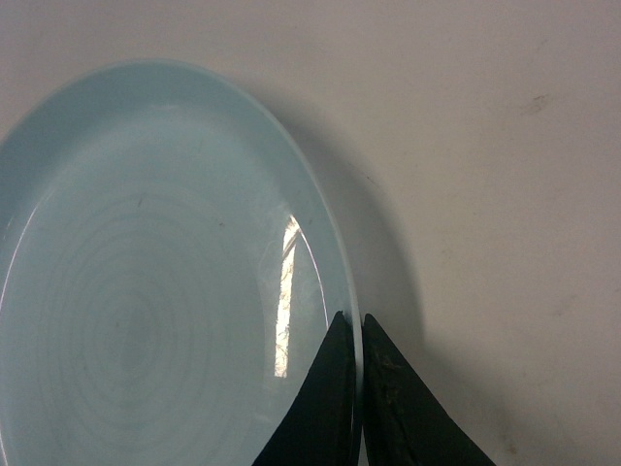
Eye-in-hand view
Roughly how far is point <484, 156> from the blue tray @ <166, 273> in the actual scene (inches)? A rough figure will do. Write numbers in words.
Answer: four inches
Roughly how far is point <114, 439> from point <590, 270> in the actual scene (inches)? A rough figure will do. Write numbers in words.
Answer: six inches
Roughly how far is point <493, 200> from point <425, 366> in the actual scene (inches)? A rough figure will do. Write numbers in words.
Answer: two inches
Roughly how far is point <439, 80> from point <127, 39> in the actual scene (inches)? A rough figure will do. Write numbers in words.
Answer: five inches
